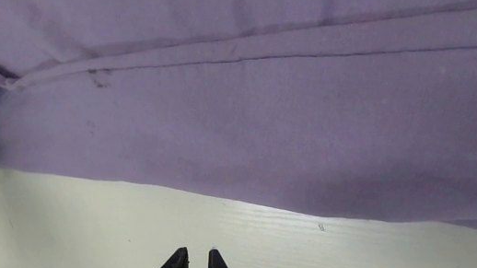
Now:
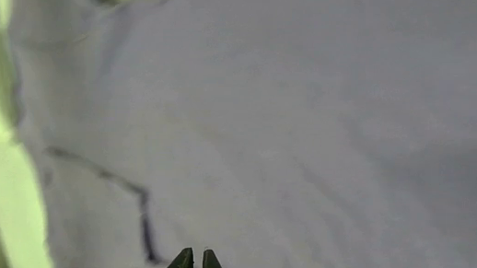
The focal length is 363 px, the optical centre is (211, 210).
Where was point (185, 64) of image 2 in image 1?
out of view
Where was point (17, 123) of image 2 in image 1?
out of view
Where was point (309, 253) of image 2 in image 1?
[267, 153]
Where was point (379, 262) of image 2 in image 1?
[366, 143]
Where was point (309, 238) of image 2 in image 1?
[264, 129]
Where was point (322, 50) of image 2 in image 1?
out of view
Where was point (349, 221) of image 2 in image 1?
[317, 88]
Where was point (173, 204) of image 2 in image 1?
[86, 125]
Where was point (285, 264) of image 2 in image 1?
[237, 178]
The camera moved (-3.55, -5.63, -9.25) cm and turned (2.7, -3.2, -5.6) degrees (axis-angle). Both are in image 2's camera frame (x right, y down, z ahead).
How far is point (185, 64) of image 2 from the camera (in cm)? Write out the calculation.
Match in image 1: out of view, so can't triangulate
Depth ~ 31.9 cm
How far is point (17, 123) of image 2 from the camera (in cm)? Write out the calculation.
Match in image 1: out of view, so can't triangulate
Depth ~ 52.7 cm
